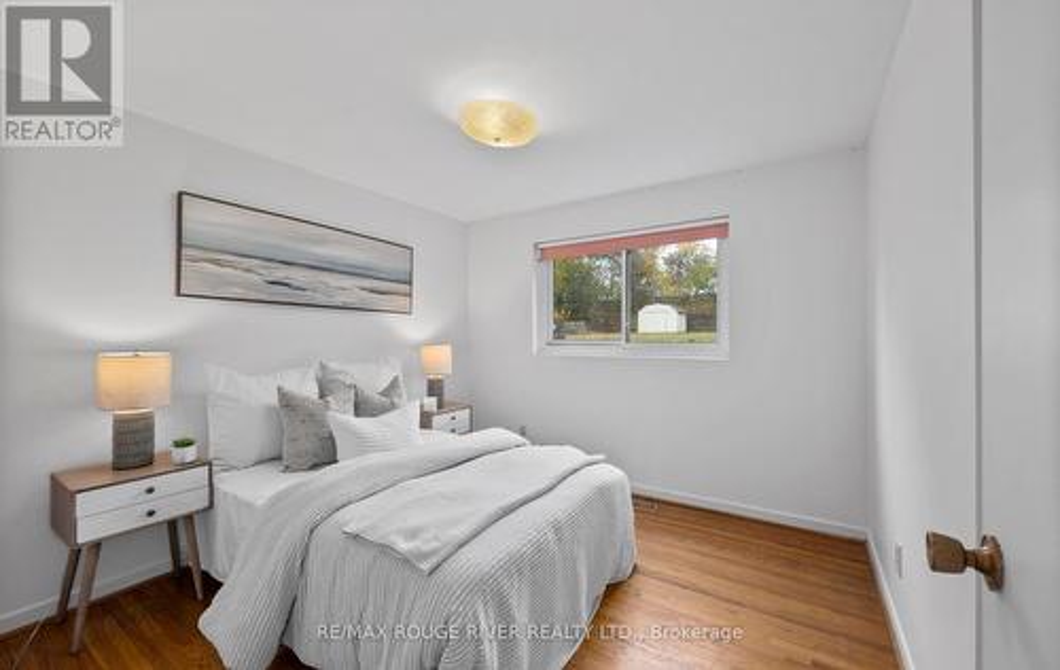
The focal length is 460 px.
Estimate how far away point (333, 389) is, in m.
2.740
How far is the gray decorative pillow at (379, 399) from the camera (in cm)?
278.7
